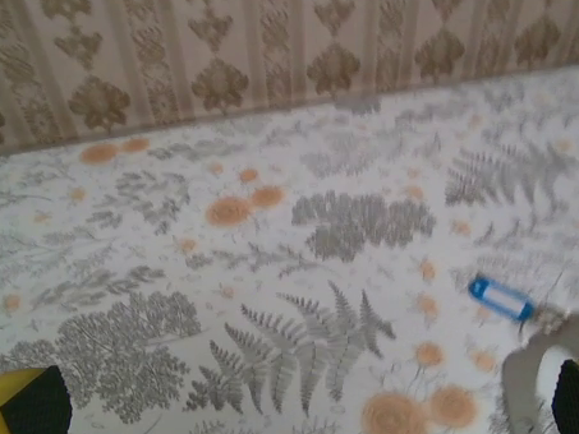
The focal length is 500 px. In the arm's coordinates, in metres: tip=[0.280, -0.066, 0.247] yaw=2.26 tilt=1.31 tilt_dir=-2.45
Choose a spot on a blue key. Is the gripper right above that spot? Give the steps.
Blue key: pixel (501, 299)
Where the gripper would land: below the image
Offset right in the image ≈ 0.148 m
Offset up in the image ≈ 0.195 m
Image right, in the arm's axes = (cos(yaw), sin(yaw)) = (cos(2.26), sin(2.26)) = (-0.636, 0.772)
Image up, in the arm's axes = (-sin(yaw), cos(yaw)) = (-0.772, -0.636)
Move = offset right × image right + offset up × image up = 0.148 × (-0.636, 0.772) + 0.195 × (-0.772, -0.636) = (-0.245, -0.010) m
Goal = tip + move = (0.280, -0.066) + (-0.245, -0.010) = (0.035, -0.076) m
Distance to move = √((-0.245)² + (-0.010)²) = 0.245 m
Lined up (within 0.02 m)? 0.245 ≥ 0.02, so no
